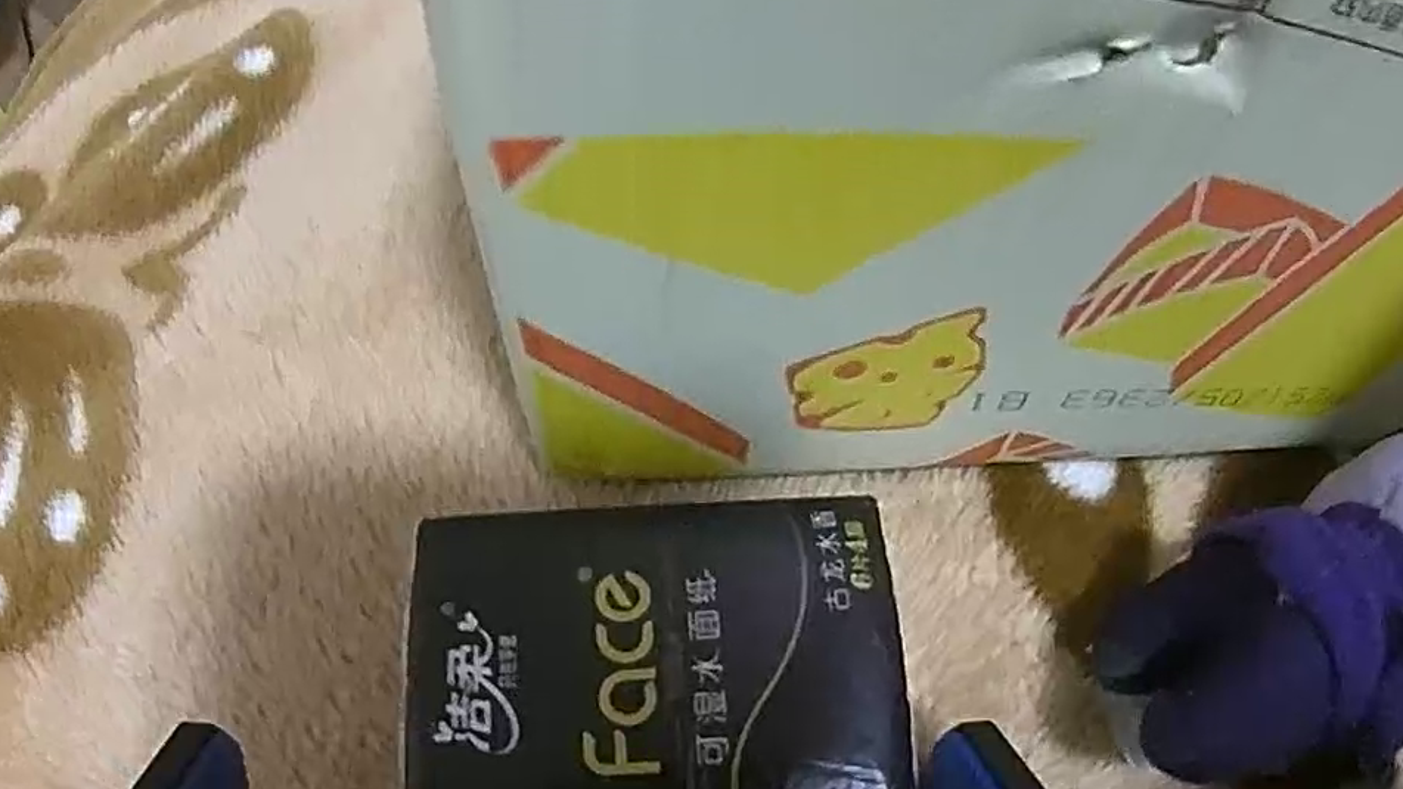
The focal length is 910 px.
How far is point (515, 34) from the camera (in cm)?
7.2
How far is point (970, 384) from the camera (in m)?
0.118
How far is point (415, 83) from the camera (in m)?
0.212
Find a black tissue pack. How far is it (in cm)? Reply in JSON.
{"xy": [657, 683], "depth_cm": 10.8}
